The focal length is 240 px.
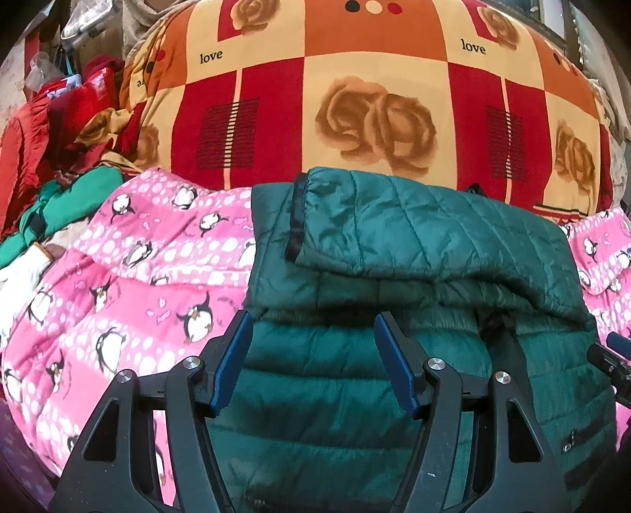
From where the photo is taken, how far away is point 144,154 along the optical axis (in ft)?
1.321

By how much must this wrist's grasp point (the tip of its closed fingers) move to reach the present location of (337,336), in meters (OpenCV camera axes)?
(0.018, 0.021, 0.037)

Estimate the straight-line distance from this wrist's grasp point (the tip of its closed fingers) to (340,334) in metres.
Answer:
0.048

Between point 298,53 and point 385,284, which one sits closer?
point 385,284

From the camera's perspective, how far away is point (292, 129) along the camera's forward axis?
0.365 metres

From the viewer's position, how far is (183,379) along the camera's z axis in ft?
0.214

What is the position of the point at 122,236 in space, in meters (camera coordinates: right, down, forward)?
(-0.282, -0.033, 0.280)

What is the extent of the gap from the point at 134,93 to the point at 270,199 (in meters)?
0.505

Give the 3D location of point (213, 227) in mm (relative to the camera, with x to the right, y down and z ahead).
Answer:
(-134, -42, 307)

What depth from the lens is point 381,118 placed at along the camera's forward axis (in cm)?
33.7

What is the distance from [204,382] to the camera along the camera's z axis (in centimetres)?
6.9

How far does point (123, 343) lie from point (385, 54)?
55.1 centimetres

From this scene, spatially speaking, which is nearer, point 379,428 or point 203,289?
point 379,428

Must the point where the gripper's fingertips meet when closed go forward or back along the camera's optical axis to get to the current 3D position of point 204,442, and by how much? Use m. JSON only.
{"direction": "back", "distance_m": 0.085}

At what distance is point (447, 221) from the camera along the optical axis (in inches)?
7.53

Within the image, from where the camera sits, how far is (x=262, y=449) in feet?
0.367

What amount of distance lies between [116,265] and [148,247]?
2.24 inches

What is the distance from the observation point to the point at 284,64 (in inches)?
13.22

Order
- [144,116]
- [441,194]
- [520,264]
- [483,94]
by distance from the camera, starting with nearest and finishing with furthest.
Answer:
[520,264] < [441,194] < [483,94] < [144,116]

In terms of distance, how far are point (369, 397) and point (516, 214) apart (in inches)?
11.52

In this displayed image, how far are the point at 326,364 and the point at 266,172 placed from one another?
0.330m

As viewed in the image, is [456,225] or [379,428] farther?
[456,225]

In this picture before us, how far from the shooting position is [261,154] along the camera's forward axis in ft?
1.251

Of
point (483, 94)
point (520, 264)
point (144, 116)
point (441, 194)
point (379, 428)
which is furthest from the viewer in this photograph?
point (144, 116)

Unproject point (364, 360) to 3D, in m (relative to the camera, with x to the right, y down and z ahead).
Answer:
(0.035, 0.069, 0.154)

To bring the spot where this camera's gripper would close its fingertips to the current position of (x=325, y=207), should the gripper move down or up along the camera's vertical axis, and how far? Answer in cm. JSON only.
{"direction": "up", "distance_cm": 7.6}

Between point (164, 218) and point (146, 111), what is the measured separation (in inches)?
11.58
